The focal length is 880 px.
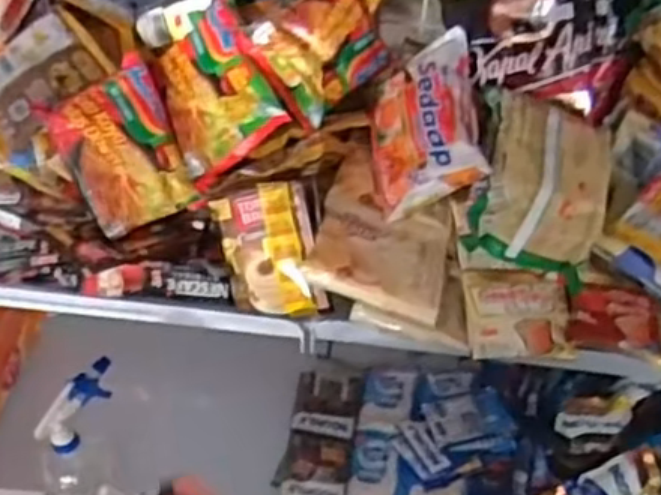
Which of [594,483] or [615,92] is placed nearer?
[615,92]

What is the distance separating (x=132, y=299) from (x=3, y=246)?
13.7 centimetres

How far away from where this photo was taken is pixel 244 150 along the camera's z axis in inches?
28.89

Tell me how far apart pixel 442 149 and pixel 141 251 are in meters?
0.268

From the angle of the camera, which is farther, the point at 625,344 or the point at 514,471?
the point at 514,471

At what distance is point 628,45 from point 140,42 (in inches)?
17.39

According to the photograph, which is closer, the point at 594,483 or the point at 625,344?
the point at 625,344

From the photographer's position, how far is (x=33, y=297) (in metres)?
0.765

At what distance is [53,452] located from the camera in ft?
3.337

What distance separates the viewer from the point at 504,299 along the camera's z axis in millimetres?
715

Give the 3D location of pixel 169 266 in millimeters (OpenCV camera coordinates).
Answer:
(-138, 17, 751)

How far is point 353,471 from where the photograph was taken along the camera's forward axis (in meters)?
1.056

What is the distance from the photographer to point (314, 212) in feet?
2.377

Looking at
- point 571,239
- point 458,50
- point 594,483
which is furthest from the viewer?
point 594,483

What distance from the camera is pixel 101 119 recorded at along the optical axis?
2.398 ft

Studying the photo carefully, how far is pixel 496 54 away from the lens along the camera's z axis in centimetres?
76.5

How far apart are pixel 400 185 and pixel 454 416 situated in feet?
1.370

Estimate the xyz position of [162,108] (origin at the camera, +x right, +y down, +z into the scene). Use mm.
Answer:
(-141, -117, 748)

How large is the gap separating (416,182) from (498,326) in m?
0.138

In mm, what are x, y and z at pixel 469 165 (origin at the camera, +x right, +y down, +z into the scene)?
(112, -66, 711)

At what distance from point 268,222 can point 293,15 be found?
0.181m

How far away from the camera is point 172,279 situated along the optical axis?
2.454 feet

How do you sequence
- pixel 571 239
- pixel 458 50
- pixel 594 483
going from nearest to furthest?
pixel 571 239 < pixel 458 50 < pixel 594 483
